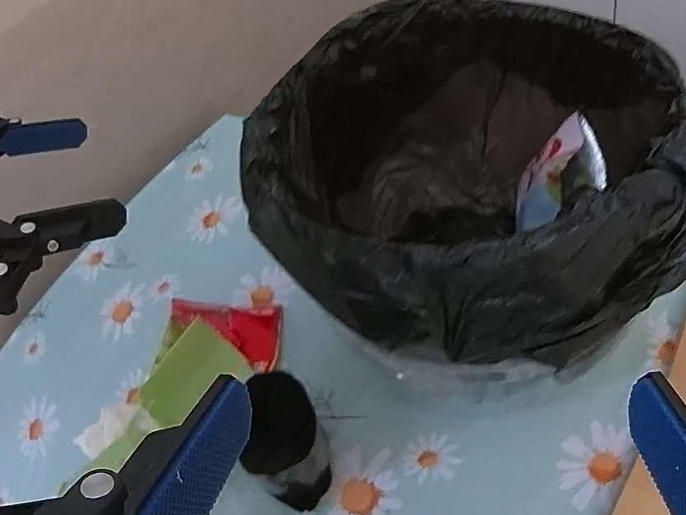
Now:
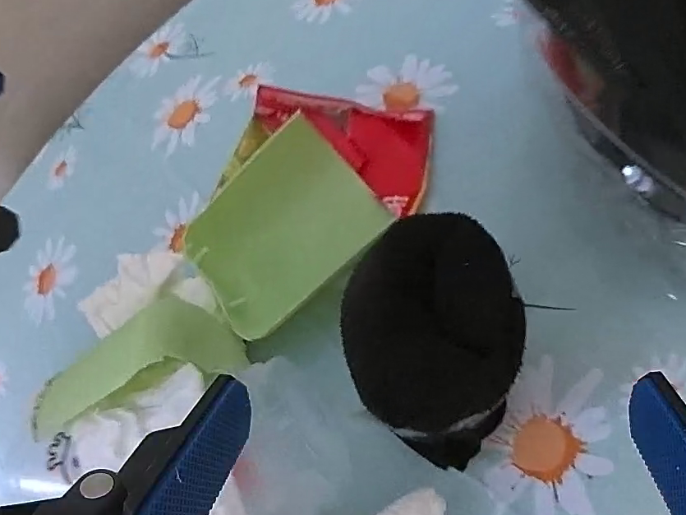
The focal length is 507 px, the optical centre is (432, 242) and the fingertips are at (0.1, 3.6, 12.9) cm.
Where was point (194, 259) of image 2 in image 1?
[146, 408]
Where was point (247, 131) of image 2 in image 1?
[168, 327]
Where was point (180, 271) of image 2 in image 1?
[139, 416]
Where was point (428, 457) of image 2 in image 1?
[292, 504]
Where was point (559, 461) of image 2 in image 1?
[369, 503]
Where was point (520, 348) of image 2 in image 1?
[338, 441]
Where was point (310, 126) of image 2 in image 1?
[207, 322]
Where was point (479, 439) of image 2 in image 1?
[319, 495]
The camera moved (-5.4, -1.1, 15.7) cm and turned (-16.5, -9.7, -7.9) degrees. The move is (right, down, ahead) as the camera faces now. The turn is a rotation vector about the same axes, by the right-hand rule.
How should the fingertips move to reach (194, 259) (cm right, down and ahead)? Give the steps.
In image 1: (146, 408)
Lens distortion: too large to triangulate
Depth ≈ 21.3 cm
Right of the camera ≈ -10.9 cm
Down from the camera ≈ 0.8 cm
From the fingertips = (right, down, depth) − fingertips = (-10.9, 0.8, 21.3) − (0.1, 3.6, 12.9) = (-11.0, -2.8, 8.4) cm
If I closed now, would that point be between the fingertips? no
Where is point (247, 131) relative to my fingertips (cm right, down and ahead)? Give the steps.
In image 1: (168, 327)
Lens distortion: too large to triangulate
Depth ≈ 25.7 cm
Right of the camera ≈ -10.0 cm
Down from the camera ≈ -6.0 cm
From the fingertips = (right, down, depth) − fingertips = (-10.0, -6.0, 25.7) − (0.1, 3.6, 12.9) = (-10.1, -9.6, 12.8) cm
If I closed now, would that point be between the fingertips? no
